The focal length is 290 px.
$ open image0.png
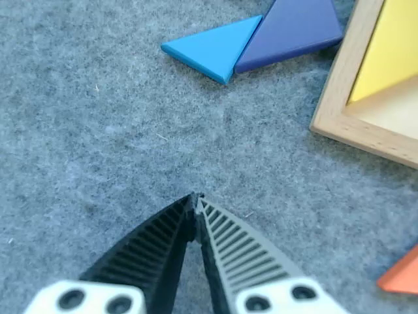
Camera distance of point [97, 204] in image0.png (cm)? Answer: 13.9 cm.
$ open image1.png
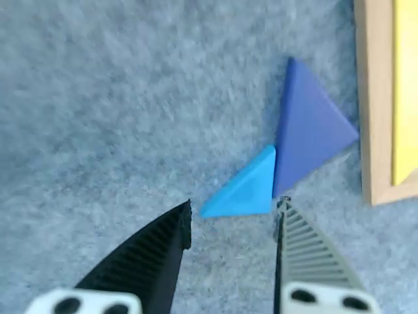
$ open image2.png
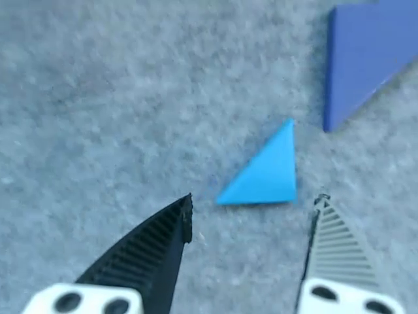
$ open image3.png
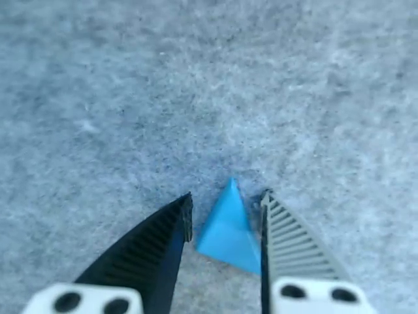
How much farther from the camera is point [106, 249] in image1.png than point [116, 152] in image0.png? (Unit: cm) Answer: 2.6 cm.
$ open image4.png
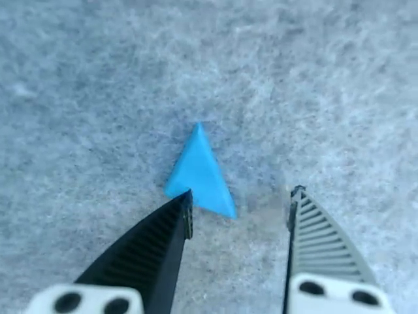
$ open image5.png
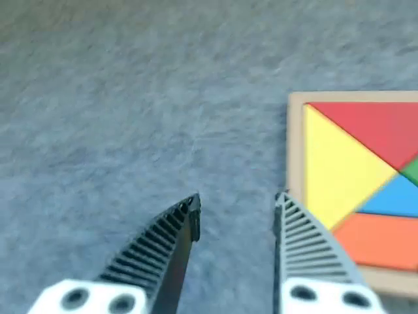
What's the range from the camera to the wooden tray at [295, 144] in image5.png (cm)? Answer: 18.6 cm.
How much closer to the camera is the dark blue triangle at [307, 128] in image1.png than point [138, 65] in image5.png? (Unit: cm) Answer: 13.5 cm.
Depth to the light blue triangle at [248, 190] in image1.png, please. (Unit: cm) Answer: 14.2 cm.
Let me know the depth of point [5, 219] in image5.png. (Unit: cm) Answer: 20.8 cm.
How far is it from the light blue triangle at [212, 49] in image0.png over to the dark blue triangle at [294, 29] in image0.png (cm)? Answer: 3.5 cm.
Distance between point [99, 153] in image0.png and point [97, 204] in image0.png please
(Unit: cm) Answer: 2.3 cm.
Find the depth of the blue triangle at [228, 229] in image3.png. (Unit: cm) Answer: 12.6 cm.
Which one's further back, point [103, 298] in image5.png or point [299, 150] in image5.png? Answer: Point [299, 150] in image5.png.
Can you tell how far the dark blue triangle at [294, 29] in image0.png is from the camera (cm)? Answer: 12.5 cm.
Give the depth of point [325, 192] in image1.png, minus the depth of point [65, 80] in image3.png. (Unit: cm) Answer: 4.4 cm.
